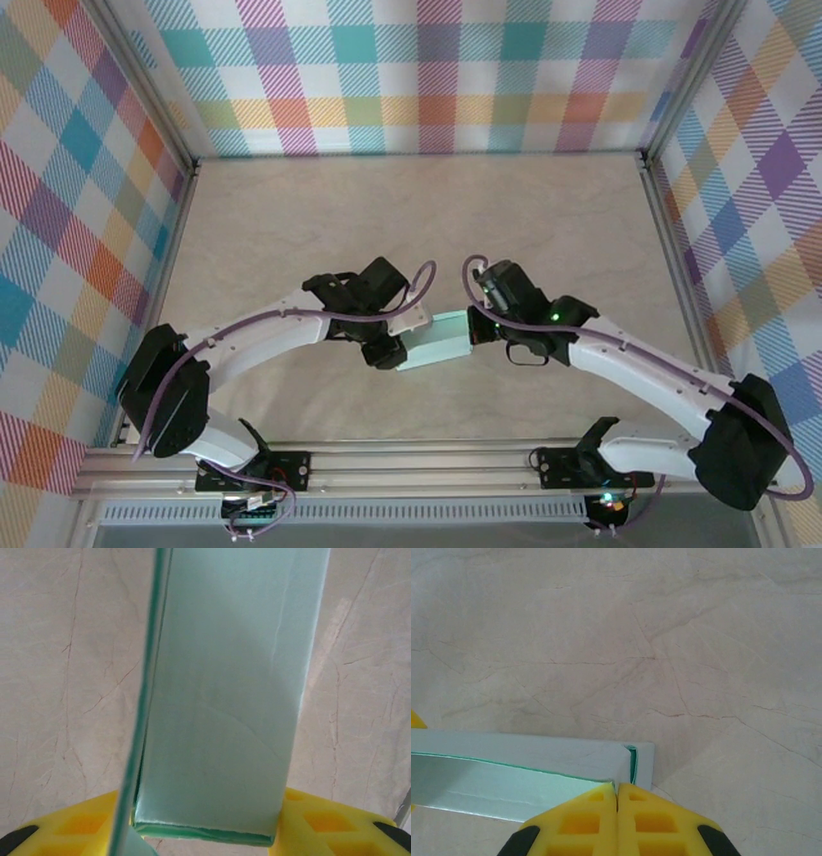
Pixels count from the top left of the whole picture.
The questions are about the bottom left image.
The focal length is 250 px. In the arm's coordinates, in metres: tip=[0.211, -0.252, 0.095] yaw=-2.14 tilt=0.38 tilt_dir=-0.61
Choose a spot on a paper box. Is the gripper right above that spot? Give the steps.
Paper box: at (224, 709)
Where the gripper would land: (203, 797)
Gap right in the image ≈ 0.005 m
Gap up in the image ≈ 0.034 m
Image right, in the arm's axes = (cos(yaw), sin(yaw)) = (cos(-2.14), sin(-2.14)) = (-0.539, -0.842)
Image up, in the arm's axes = (-sin(yaw), cos(yaw)) = (0.842, -0.539)
Move = gap right × image right + gap up × image up = 0.005 × (-0.539, -0.842) + 0.034 × (0.842, -0.539) = (0.026, -0.023) m
Target = tip + move = (0.211, -0.252) + (0.026, -0.023) = (0.237, -0.275) m
Distance to move = √(0.026² + (-0.023)²) = 0.035 m
Lined up (within 0.02 m)? 0.035 ≥ 0.02, so no
